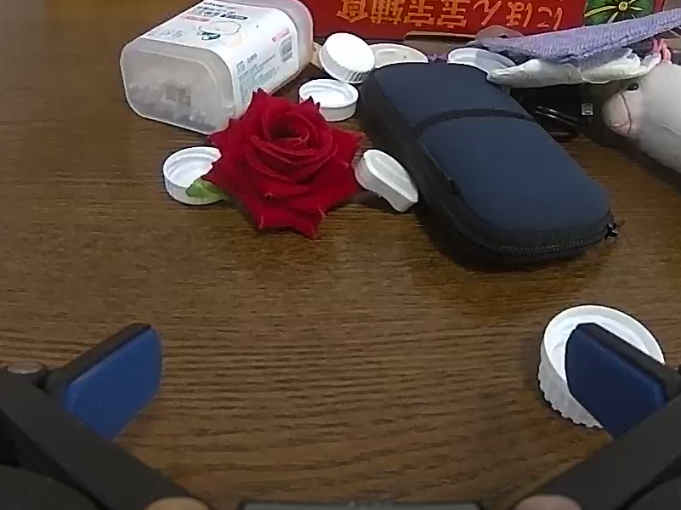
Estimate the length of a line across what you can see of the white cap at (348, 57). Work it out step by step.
Real span ≈ 3.0 cm
Opposite edges: (321, 49), (374, 66)
Span in the image = √((374 − 321)² + (66 − 49)²) = 56 px
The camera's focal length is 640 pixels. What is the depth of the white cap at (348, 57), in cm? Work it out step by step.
Distance = focal length × real span / span in the image = 640 × 3.0 / 56 = 34.3 cm
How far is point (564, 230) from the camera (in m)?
0.23
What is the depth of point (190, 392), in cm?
17.9
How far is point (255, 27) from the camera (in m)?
0.30
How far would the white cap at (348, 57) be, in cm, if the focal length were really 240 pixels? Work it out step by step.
Distance = focal length × real span / span in the image = 240 × 3.0 / 56 = 12.9 cm
